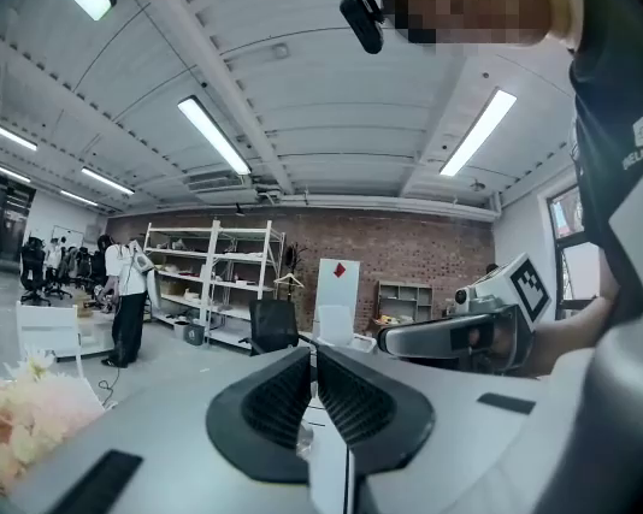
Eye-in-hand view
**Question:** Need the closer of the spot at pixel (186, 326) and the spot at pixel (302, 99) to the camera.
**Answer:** the spot at pixel (302, 99)

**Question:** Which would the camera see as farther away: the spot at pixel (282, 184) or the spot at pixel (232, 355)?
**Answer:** the spot at pixel (282, 184)

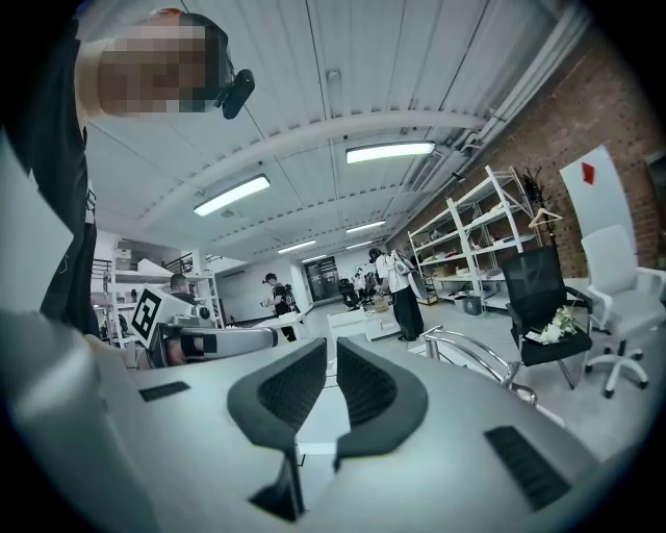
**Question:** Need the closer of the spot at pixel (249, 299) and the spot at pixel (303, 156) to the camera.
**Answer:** the spot at pixel (303, 156)

